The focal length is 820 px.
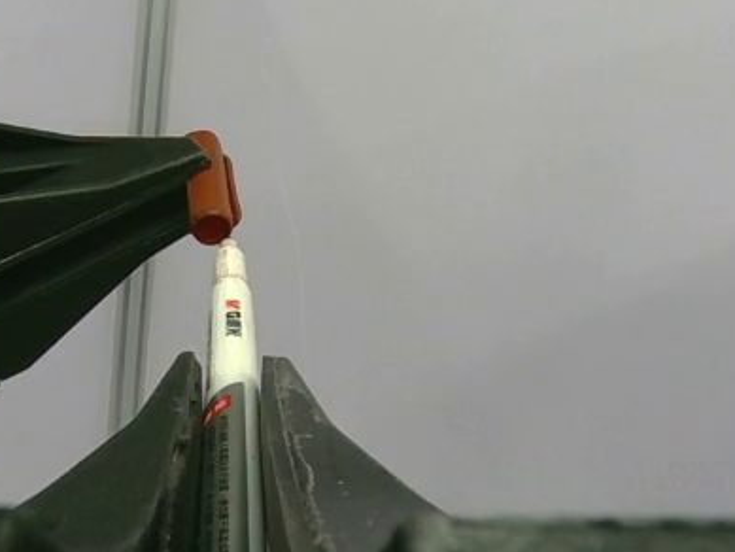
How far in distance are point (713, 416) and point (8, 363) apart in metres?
0.646

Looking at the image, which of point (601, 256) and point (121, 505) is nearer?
point (121, 505)

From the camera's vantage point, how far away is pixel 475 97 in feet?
2.592

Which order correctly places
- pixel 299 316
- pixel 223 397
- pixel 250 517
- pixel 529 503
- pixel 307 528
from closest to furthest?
pixel 307 528
pixel 250 517
pixel 223 397
pixel 529 503
pixel 299 316

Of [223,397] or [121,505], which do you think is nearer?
[121,505]

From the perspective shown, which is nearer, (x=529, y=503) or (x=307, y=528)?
(x=307, y=528)

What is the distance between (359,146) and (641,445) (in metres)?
0.379

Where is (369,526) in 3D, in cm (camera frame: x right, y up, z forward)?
(0.0, -2.3, 7.6)

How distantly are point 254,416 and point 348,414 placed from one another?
735 mm

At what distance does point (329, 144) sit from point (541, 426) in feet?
1.127

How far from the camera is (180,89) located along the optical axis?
92.0 centimetres

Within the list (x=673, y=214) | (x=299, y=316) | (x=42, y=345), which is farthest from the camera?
(x=299, y=316)

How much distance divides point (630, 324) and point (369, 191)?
27.1cm

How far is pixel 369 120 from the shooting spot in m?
0.833

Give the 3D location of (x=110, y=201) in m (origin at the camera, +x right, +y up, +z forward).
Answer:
(-0.069, 0.020, 0.211)

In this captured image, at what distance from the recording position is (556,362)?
30.50 inches

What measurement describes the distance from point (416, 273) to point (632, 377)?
213mm

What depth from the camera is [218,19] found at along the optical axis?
2.948 ft

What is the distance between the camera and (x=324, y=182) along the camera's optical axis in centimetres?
85.4

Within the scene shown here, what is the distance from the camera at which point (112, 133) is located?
0.932 meters

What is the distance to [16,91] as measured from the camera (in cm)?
80.3

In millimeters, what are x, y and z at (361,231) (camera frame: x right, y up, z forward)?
(-9, 45, 841)

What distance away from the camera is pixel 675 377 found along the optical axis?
2.423 ft
